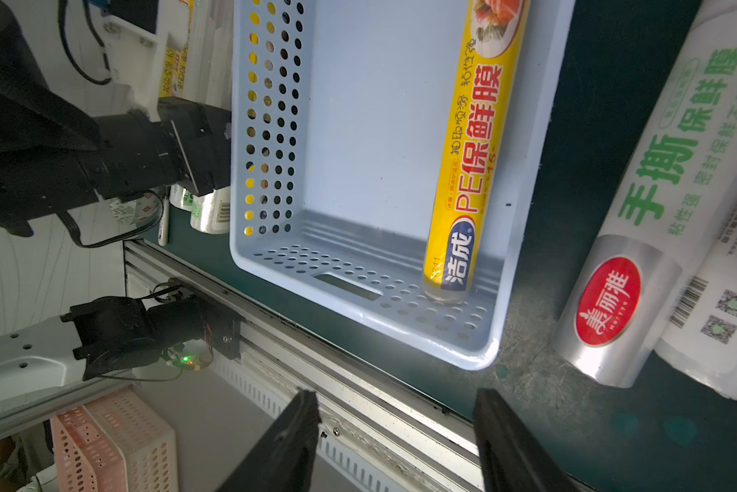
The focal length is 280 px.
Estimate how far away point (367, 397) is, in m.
0.313
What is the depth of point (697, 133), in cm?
14.0
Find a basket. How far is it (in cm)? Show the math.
Pixel: (115, 441)
Edge pixels: (55, 455), (175, 446)
Size in the image = sqrt((175 - 55)**2 + (455 - 446)**2) = 120 px
Real size ~ 22.8 cm
Depth = focal length * real size / size in the image = 280 * 22.8 / 120 = 53.2 cm
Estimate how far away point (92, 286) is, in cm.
57.7
